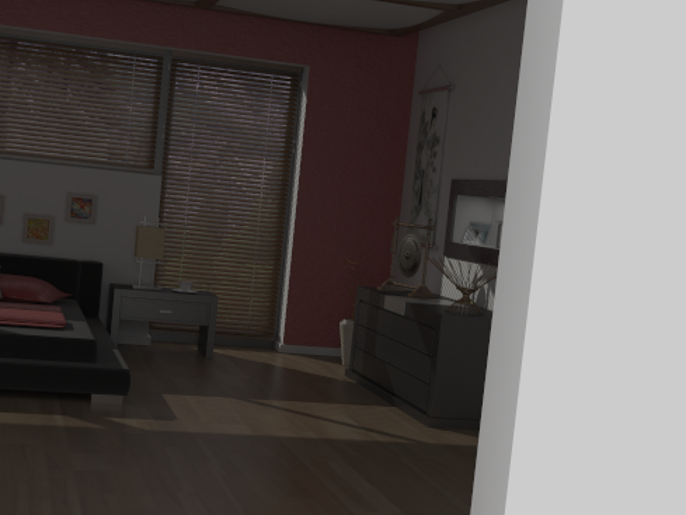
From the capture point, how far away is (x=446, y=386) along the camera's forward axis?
6636 mm

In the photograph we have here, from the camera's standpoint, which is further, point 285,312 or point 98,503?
point 285,312

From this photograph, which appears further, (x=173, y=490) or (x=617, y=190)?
(x=173, y=490)

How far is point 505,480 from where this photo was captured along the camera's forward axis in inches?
109

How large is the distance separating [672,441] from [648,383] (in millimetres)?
152

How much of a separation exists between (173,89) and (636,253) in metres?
6.64

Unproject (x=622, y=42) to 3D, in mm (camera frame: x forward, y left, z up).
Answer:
(2740, -611, 469)

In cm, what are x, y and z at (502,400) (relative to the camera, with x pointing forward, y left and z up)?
(281, -36, -33)

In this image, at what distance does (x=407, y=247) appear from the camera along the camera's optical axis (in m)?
7.95

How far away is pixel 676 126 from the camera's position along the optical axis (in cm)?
279

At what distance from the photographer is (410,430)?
255 inches

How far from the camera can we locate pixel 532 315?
273 centimetres

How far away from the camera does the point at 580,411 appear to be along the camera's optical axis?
278 cm

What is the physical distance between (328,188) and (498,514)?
651 cm

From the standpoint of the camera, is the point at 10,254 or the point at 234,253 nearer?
the point at 10,254

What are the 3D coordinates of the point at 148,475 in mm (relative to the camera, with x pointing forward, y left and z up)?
(4886, 769, -859)

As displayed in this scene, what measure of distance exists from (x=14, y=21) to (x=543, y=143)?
654cm

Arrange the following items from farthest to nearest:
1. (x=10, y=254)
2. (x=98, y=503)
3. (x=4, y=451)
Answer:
(x=10, y=254), (x=4, y=451), (x=98, y=503)

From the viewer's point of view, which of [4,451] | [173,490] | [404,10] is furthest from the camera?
[404,10]

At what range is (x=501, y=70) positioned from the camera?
762 centimetres

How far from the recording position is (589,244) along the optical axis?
2753 mm

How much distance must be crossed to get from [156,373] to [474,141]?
248 cm

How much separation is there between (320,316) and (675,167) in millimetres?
6533
